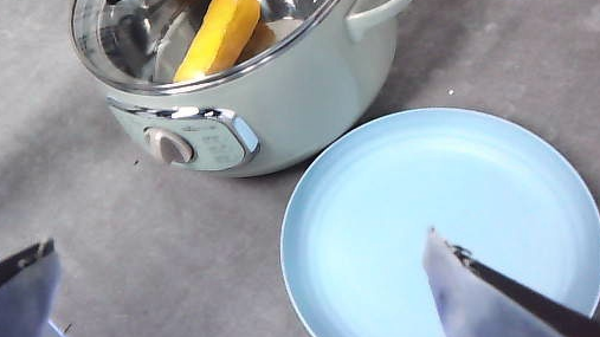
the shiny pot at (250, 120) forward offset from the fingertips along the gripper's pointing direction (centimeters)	23
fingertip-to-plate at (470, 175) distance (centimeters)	30
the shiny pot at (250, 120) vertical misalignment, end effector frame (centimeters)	4 down
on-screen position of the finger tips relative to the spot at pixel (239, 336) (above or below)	above
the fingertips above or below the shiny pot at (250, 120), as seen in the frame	below
